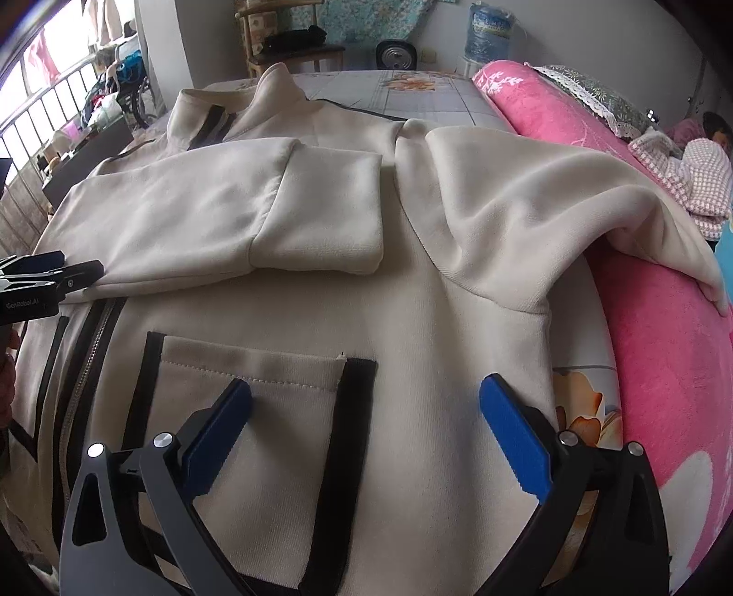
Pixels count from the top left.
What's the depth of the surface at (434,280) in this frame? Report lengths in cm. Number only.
14

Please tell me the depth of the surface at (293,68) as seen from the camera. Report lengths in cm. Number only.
126

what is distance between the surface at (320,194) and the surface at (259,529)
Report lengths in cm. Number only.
18

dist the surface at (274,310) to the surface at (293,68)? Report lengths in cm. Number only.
188

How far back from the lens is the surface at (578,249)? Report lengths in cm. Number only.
9

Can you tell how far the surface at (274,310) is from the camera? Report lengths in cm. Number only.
13

